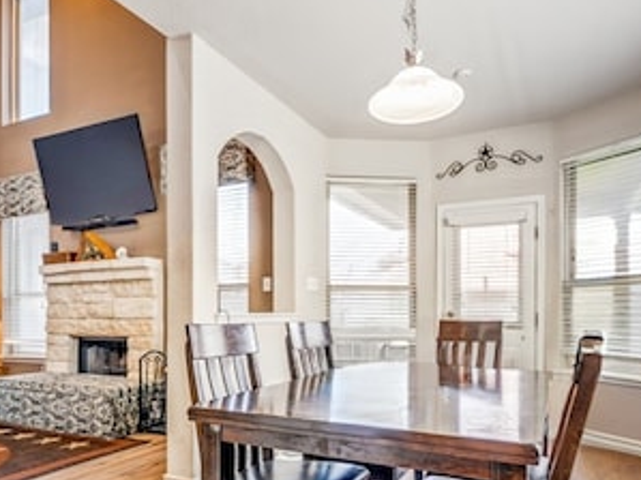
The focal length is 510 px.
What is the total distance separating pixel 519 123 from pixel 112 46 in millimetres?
4055

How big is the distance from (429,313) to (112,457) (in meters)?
2.94

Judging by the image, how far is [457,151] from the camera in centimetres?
487

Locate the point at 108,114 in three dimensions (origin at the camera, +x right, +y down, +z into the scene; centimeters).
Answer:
(-214, -120, 543)

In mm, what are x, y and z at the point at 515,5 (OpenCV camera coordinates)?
(1051, -1225, 2929)

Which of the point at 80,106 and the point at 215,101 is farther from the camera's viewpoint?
the point at 80,106

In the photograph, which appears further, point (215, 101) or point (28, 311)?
point (28, 311)

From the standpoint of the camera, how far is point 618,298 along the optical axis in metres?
3.87

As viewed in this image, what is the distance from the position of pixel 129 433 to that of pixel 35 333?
2.40m

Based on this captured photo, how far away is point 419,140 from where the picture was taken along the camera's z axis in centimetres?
499

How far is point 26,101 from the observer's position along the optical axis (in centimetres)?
621

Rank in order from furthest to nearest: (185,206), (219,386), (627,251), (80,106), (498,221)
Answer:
(80,106) → (498,221) → (627,251) → (185,206) → (219,386)

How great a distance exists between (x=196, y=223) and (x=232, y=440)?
1.81 m

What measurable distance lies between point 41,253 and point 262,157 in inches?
124

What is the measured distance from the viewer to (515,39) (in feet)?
10.7

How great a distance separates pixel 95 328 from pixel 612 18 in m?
4.73

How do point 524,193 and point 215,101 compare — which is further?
point 524,193

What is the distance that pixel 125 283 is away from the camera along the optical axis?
4786mm

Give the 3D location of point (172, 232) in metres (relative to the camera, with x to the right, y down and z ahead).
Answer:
(-0.89, -0.02, 3.14)

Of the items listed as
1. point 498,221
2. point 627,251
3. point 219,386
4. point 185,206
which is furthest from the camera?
point 498,221

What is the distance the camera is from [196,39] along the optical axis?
10.8 ft

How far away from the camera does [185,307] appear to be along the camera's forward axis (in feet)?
10.1

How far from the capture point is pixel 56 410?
167 inches
